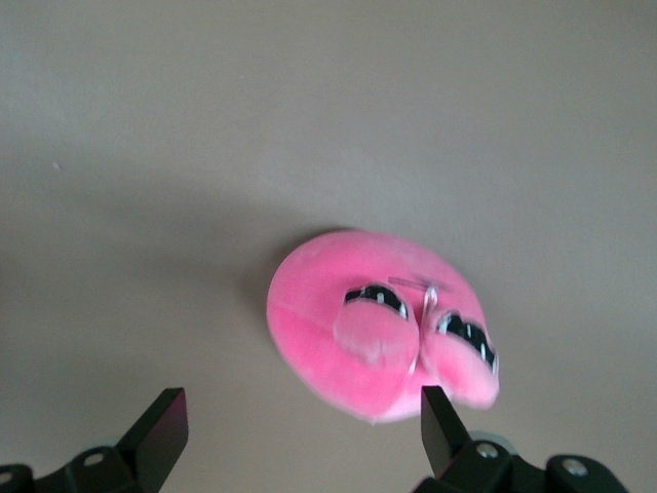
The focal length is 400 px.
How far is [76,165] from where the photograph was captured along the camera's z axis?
0.38 m

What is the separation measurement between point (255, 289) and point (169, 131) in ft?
0.56

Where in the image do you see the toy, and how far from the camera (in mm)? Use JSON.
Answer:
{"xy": [375, 324], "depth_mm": 215}

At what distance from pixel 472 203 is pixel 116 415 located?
42.4 centimetres

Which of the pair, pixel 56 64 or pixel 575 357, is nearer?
pixel 56 64

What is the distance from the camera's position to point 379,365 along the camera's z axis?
0.21 m

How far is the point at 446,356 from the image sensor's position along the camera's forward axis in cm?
22.8

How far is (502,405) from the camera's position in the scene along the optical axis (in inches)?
16.90

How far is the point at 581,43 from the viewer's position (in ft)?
1.27

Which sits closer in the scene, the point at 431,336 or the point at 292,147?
the point at 431,336

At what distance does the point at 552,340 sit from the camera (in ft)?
1.39

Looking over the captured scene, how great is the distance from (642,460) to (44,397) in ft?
2.13

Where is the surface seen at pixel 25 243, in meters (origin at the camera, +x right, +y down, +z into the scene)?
(-0.296, -0.004, 0.381)

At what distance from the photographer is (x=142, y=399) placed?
15.96 inches

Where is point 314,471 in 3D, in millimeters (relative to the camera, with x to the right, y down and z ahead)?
(-18, 242, 426)

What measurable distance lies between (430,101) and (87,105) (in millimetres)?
326

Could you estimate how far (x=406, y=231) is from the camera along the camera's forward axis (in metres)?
0.40

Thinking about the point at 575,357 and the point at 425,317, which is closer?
the point at 425,317
